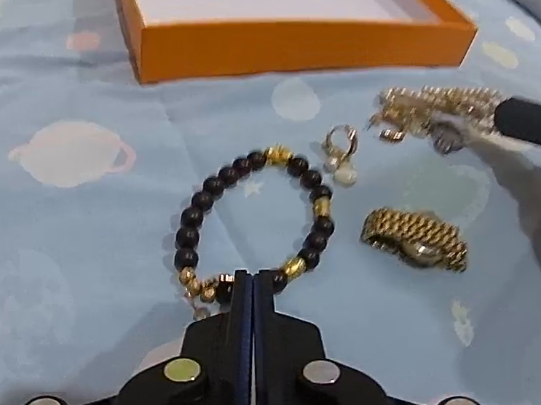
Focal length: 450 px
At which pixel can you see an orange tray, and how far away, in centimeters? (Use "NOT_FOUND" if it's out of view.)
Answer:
[297, 43], 21.1 cm
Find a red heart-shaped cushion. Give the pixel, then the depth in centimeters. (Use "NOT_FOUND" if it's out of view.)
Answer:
NOT_FOUND
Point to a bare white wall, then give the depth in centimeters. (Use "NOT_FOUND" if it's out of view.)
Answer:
NOT_FOUND
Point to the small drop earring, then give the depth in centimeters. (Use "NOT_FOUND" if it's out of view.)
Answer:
[341, 153], 19.3 cm
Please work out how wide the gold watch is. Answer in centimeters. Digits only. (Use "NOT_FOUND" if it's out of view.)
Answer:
2.1
